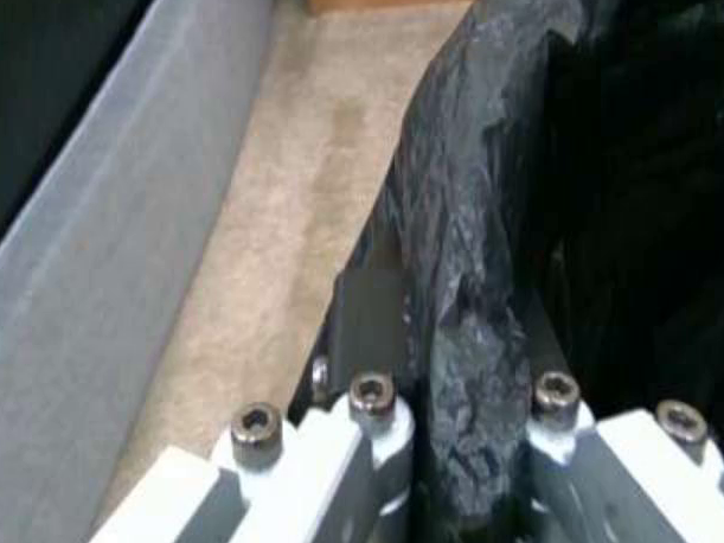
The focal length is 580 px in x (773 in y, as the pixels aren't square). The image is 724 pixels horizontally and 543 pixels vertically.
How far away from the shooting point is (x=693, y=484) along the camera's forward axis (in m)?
0.072

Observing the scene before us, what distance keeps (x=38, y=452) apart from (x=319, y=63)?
58.1 centimetres

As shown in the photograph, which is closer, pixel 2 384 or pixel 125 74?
pixel 2 384

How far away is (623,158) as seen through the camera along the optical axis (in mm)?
160

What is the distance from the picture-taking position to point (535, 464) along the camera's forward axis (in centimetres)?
9.0

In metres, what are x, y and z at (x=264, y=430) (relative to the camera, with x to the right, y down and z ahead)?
(-0.015, 0.018, 0.090)

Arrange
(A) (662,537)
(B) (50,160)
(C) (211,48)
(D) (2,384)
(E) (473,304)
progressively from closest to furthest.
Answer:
(A) (662,537), (E) (473,304), (D) (2,384), (B) (50,160), (C) (211,48)

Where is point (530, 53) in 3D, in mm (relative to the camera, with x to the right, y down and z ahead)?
(32, -31, 110)

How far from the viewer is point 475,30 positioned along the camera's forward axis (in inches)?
4.55

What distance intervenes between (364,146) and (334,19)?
0.876ft

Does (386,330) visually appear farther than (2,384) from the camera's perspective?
No

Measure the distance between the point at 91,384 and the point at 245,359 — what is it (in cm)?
14.8

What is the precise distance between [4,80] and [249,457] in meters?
0.471

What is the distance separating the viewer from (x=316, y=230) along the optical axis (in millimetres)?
688

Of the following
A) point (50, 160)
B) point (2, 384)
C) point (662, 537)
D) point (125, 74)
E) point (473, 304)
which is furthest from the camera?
point (125, 74)

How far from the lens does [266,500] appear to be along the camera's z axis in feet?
0.248

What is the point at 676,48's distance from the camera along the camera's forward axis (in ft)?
0.479

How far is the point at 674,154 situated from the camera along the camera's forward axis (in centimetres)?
16.4

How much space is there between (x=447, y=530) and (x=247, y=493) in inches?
1.20

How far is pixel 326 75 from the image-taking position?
863 mm

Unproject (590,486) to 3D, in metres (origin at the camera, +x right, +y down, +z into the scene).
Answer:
(0.033, 0.023, 0.083)

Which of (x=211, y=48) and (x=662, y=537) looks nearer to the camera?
(x=662, y=537)

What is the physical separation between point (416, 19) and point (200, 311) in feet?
1.634
